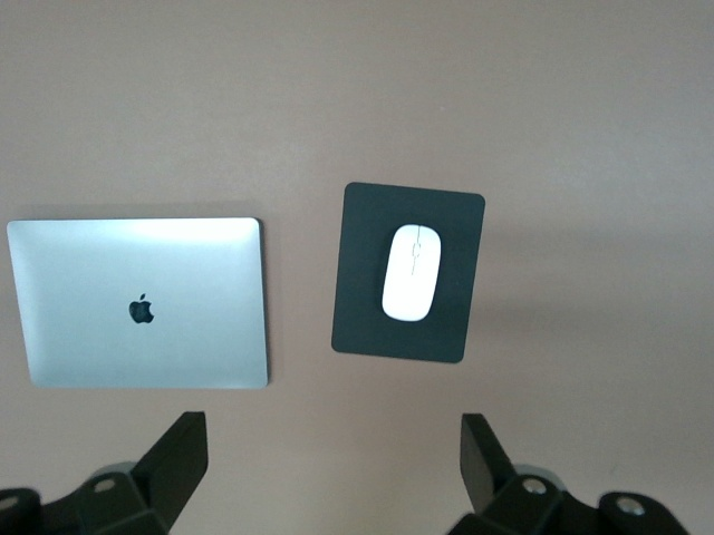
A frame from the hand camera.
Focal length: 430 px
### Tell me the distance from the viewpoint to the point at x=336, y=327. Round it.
0.53 meters

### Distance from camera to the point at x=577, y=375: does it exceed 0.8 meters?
No

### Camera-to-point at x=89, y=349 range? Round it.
0.54 meters

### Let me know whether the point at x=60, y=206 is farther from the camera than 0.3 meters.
Yes

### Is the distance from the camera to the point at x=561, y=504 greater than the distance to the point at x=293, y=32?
No

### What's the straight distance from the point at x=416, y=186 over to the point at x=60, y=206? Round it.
0.42 meters

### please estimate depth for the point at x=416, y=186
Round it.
0.50 meters

